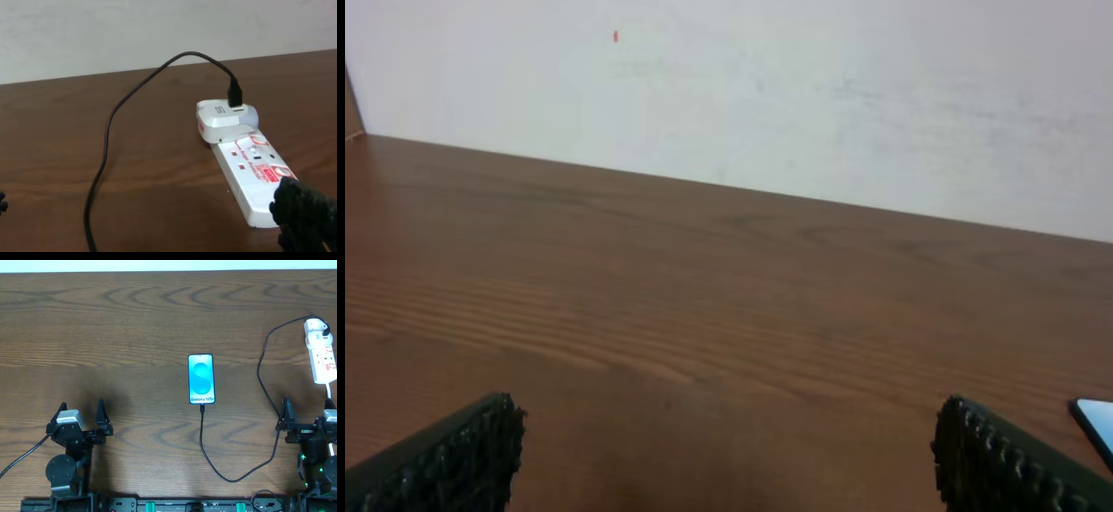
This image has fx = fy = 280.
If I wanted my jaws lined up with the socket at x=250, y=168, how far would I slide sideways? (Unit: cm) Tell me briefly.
The TCP must translate sideways to align with the socket at x=250, y=168, by 13 centimetres right.
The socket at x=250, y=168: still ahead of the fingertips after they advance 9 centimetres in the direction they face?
Yes.
